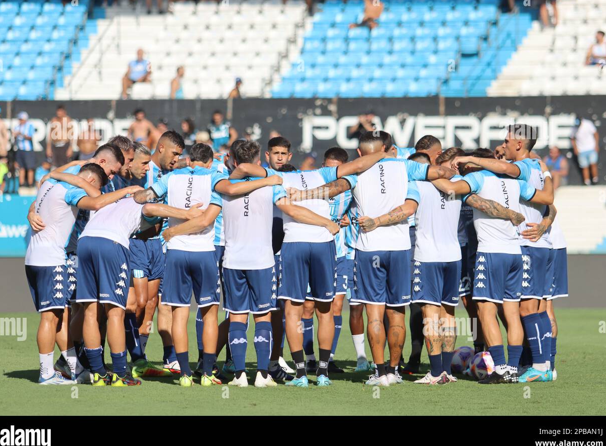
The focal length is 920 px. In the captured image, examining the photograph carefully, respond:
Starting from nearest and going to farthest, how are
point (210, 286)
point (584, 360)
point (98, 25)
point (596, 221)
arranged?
1. point (210, 286)
2. point (584, 360)
3. point (596, 221)
4. point (98, 25)

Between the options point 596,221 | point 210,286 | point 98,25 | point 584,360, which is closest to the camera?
point 210,286

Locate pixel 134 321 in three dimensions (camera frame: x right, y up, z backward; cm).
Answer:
(-181, -105, -994)

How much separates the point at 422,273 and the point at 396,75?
14133mm

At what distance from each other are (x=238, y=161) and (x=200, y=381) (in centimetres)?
228

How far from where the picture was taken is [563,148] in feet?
66.3

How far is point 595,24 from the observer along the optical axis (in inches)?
920

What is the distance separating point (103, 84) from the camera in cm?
2361

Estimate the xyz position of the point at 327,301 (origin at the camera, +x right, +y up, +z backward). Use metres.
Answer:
(0.25, -0.78, -9.18)

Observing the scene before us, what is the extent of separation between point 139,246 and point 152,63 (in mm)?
15253

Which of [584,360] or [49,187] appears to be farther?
[584,360]

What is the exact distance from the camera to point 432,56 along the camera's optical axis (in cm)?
2302

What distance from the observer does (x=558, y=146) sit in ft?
66.1

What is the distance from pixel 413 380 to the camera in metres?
9.48

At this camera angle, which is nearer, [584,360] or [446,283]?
[446,283]

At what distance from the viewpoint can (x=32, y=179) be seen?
68.9 ft

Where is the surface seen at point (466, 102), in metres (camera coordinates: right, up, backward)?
(3.61, 2.66, -20.42)

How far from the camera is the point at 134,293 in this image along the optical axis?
10.00 meters

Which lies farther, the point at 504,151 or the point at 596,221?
the point at 596,221

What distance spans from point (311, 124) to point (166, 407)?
44.7ft

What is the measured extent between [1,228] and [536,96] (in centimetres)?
1201

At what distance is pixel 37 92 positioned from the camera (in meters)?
23.6
